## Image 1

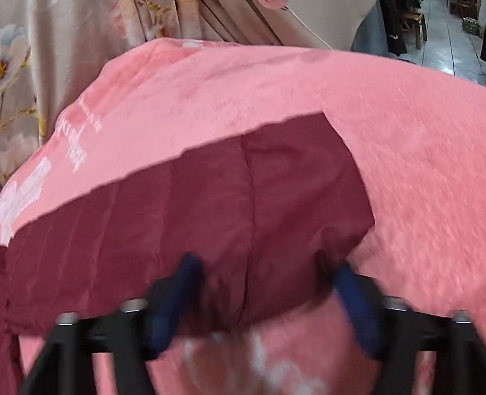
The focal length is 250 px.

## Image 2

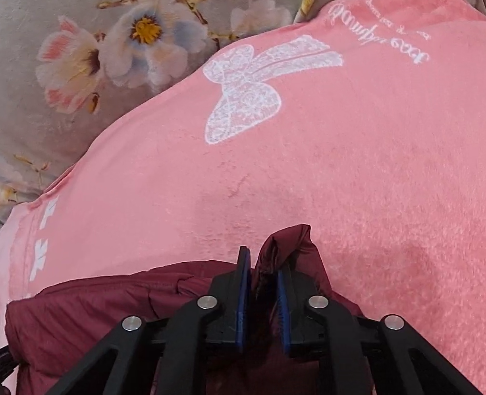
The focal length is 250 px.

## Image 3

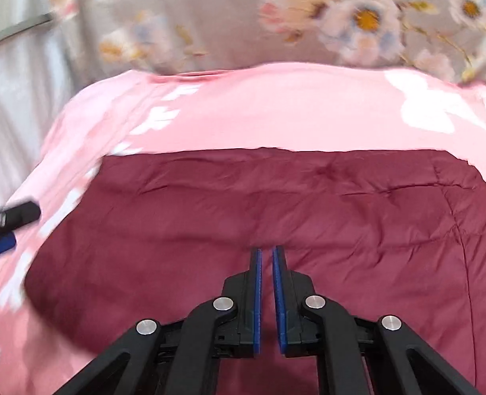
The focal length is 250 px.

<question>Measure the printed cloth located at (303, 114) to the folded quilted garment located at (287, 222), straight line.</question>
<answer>It's about 28.5 cm.</answer>
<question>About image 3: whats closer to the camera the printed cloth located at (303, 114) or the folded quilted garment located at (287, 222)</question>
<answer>The nearer one is the folded quilted garment.</answer>
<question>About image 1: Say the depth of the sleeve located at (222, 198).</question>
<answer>It's about 14.4 cm away.</answer>
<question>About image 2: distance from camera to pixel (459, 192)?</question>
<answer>I'd say 11.6 cm.</answer>
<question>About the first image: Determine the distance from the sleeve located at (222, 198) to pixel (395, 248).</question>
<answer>~9.8 cm</answer>
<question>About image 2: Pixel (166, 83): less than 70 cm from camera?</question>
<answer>Yes.</answer>
